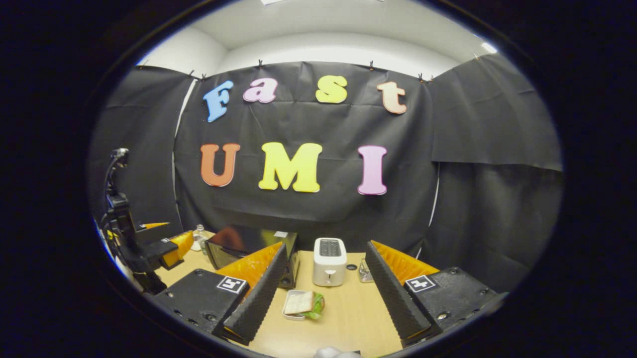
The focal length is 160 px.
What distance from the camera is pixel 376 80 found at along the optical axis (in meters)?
0.855

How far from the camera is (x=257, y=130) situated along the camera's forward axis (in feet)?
2.928

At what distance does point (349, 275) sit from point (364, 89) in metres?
1.212

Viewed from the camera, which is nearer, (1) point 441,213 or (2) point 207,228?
(1) point 441,213

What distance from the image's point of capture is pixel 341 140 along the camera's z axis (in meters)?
0.885

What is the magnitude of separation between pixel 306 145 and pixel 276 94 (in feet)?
1.548

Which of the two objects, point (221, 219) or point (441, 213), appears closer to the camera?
point (441, 213)

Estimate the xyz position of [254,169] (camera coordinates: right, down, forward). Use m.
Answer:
(-0.400, -0.094, 0.906)

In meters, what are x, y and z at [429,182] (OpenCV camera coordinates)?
(0.694, -0.006, 0.837)

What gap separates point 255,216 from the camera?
906 millimetres

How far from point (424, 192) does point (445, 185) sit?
0.156 m

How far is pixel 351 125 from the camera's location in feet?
2.875

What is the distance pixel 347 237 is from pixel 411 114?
987 millimetres

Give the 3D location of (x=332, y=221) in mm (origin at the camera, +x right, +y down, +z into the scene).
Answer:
(72, 247, 888)

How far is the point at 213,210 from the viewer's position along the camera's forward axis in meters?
0.913

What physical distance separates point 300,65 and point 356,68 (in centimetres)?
40.8

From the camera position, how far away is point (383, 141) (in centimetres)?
86.0

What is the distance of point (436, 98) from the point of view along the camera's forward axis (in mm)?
752

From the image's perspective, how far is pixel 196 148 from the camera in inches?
34.60

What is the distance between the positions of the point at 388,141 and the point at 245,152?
2.870 ft
